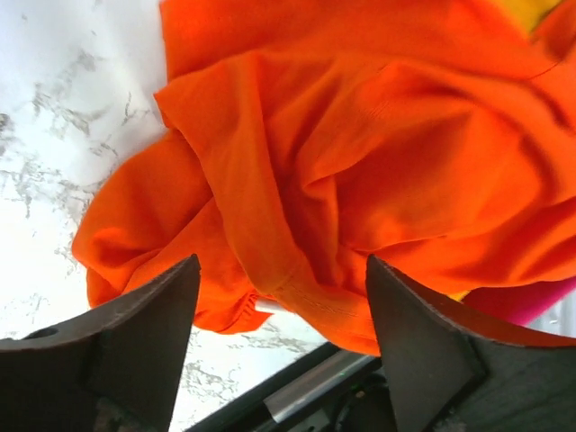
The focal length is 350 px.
**Ignoring left-right and up-down, how far ahead of the fingers along the gripper's axis is the bright orange t-shirt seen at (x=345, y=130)? Measure in mm. Roughly is fine.**
The forward distance from the fingertips along the tool axis to the bright orange t-shirt is 37 mm.

**Should the hand be moved left or right to match up with the bright orange t-shirt?**
For alignment with the bright orange t-shirt, the direction of travel is right.

